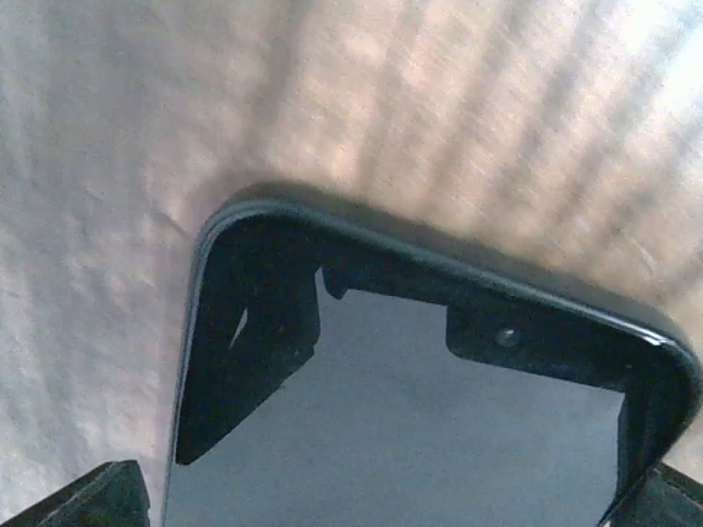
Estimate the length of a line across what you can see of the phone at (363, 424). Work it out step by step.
Physical span ~ 7.8 cm
Edges: (180, 402), (657, 461)
Apparent span = sqrt((657 - 180)**2 + (461 - 402)**2) = 481 px
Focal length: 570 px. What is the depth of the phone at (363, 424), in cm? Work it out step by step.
Depth = focal length * physical span / apparent span = 570 * 7.8 / 481 = 9.2 cm
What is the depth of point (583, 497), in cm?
9.4
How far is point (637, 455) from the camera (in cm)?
8.8
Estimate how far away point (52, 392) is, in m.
0.109
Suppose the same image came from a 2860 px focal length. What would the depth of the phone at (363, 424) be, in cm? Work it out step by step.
Depth = focal length * physical span / apparent span = 2860 * 7.8 / 481 = 46.4 cm
